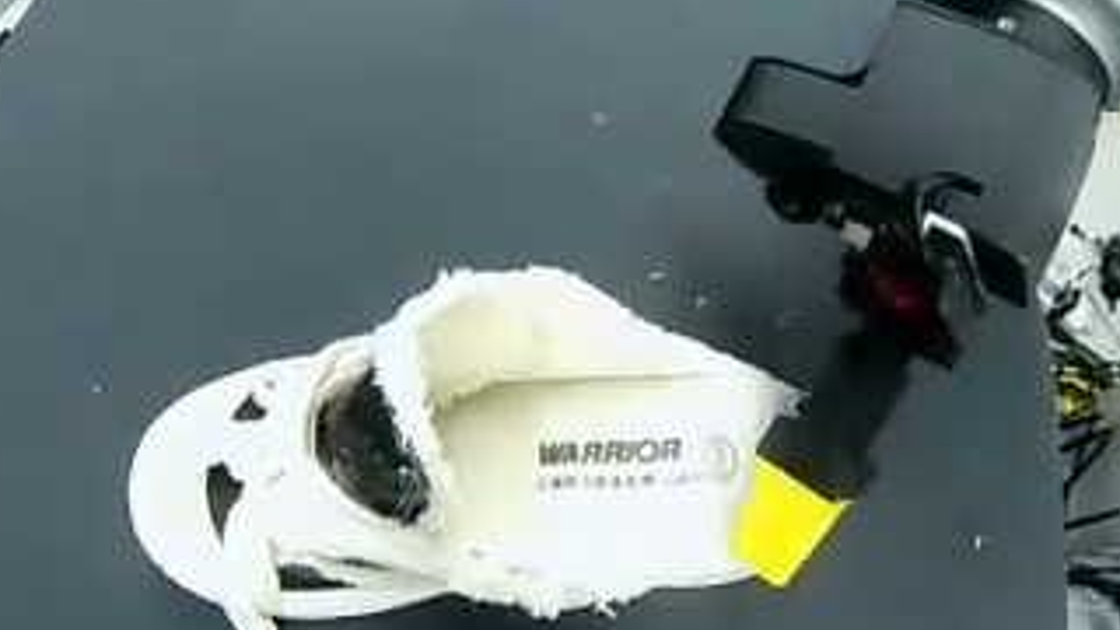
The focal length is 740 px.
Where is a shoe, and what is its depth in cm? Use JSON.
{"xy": [516, 446], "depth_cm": 26.1}
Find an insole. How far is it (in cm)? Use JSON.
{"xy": [596, 481], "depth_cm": 25.7}
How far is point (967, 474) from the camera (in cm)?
30.5
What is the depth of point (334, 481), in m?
0.210
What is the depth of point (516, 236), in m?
0.329
